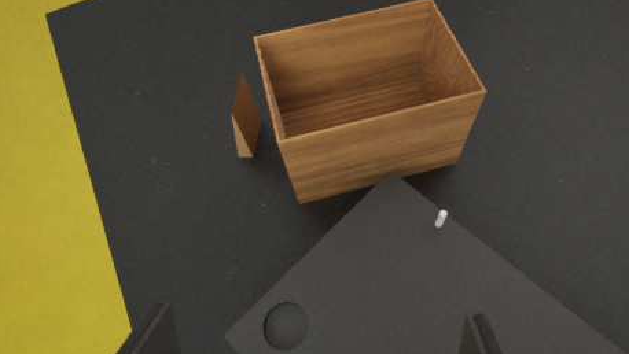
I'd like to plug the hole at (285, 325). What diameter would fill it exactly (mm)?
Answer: 29
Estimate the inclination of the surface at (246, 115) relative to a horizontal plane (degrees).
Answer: 90
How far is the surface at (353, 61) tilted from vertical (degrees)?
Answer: 0
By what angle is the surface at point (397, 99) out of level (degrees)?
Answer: 0
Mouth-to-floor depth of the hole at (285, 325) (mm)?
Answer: 8
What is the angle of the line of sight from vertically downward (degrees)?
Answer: 29
